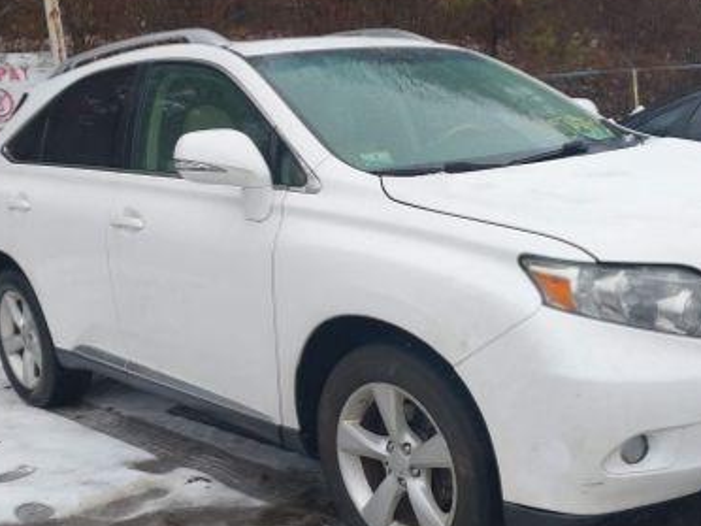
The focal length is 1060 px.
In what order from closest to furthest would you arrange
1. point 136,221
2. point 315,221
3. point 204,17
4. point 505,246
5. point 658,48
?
point 505,246 < point 315,221 < point 136,221 < point 204,17 < point 658,48

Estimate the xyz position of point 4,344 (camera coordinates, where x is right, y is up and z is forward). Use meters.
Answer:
(-1.83, -0.43, 5.66)

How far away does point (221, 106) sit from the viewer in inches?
161

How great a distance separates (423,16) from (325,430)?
39.4 feet

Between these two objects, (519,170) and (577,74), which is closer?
(519,170)

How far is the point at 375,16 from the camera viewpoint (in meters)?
14.4

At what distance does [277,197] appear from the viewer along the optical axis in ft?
12.0

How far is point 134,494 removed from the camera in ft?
13.9

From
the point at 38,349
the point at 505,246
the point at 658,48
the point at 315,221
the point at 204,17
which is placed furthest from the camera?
the point at 658,48

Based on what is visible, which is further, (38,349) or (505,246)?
(38,349)

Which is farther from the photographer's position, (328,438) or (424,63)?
(424,63)

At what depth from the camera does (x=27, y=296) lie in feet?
17.3

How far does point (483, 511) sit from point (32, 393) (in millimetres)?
3168

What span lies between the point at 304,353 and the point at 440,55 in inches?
66.1

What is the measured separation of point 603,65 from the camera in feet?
52.1

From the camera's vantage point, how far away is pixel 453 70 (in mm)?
4434

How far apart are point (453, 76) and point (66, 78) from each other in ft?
6.36

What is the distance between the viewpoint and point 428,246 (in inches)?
123

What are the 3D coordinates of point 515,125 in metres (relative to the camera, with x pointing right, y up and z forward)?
(0.64, 0.53, 4.09)

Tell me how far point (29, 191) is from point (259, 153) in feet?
6.13

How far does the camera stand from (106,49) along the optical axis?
16.7ft

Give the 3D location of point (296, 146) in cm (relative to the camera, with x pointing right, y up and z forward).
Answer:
(-18, 40, 366)

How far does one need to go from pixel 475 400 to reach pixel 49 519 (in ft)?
6.50
